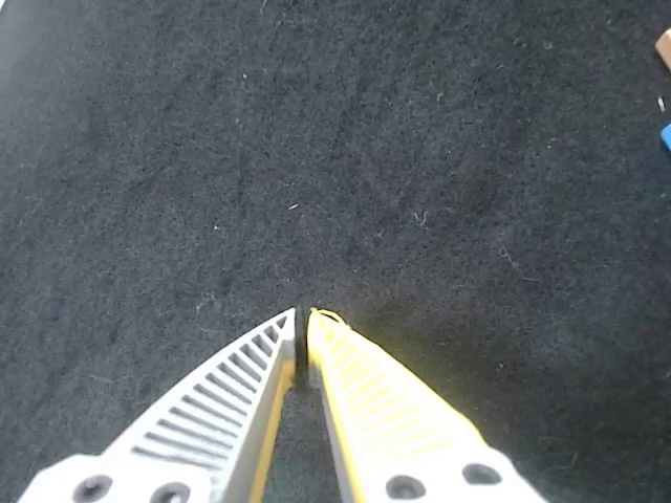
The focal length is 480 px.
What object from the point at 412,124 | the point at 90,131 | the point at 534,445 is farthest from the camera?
the point at 90,131

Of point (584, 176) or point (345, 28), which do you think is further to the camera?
point (345, 28)

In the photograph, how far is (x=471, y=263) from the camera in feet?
0.45

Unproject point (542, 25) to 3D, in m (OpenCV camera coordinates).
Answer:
(0.066, -0.067, 0.145)

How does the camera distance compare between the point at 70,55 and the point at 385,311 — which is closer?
the point at 385,311

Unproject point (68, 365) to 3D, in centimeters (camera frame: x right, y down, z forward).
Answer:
(-8.4, 3.9, 15.8)

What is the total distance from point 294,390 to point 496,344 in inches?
2.29

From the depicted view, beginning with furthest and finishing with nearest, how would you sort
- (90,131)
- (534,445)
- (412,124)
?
1. (90,131)
2. (412,124)
3. (534,445)

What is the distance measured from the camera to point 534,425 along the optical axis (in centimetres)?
12.7

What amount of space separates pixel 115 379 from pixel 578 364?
138 mm

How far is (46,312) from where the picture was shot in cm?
16.3

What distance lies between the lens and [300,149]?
15.4 centimetres

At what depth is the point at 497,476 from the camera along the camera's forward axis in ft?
0.24

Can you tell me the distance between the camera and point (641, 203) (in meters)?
0.13

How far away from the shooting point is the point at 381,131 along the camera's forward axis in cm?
14.9

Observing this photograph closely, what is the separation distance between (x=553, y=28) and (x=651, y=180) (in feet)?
0.18

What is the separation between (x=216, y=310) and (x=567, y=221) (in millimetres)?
107

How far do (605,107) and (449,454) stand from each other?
11.3 cm

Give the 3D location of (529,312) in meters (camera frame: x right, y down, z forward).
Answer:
(0.057, 0.019, 0.132)

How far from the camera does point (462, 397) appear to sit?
132 mm

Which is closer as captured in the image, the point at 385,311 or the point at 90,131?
the point at 385,311

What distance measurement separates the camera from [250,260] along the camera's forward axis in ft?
0.50

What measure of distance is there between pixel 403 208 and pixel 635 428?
84 mm
